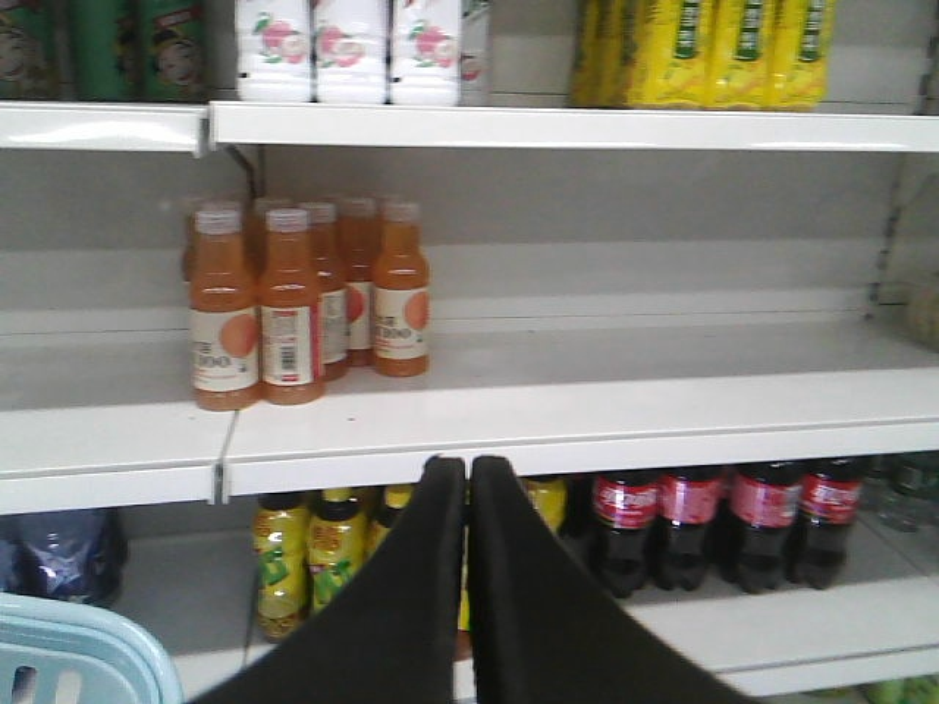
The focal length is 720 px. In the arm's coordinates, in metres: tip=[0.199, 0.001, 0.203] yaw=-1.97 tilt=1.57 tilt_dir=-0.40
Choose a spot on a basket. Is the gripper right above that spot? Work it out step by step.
Basket: at (77, 653)
Spot straight below the gripper: below the picture
Error right in the picture: about -0.150 m
Error up in the picture: about 0.132 m
Picture right, in the arm's axes = (cos(yaw), sin(yaw)) = (cos(-1.97), sin(-1.97)) = (-0.389, -0.921)
Picture up, in the arm's axes = (-sin(yaw), cos(yaw)) = (0.921, -0.389)
Move = error right * picture right + error up * picture up = -0.150 * (-0.389, -0.921) + 0.132 * (0.921, -0.389) = (0.180, 0.087) m
Goal = tip + move = (0.199, 0.001) + (0.180, 0.087) = (0.379, 0.088) m
Length of the move = sqrt(0.180^2 + 0.087^2) = 0.200 m
Lined up (within 0.02 m)? 0.200 >= 0.02, so no
